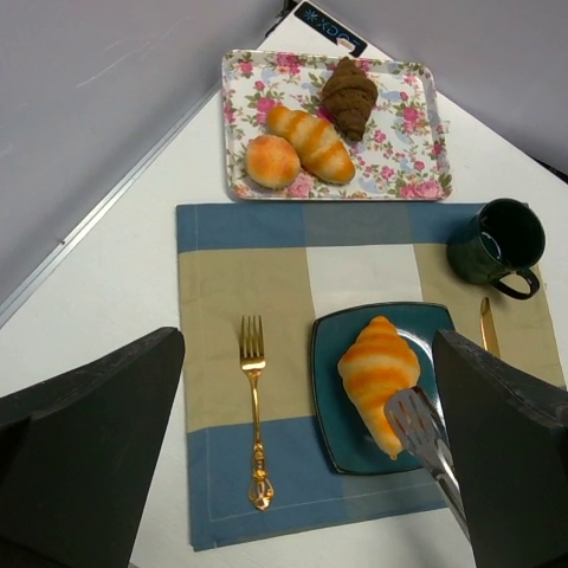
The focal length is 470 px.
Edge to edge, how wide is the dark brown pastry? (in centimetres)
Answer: Approximately 7 centimetres.
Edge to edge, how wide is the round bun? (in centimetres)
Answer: Approximately 6 centimetres.
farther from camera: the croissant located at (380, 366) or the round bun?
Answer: The round bun.
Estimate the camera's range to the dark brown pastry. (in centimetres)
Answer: Approximately 58 centimetres.
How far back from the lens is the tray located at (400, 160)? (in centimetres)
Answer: Approximately 63 centimetres.
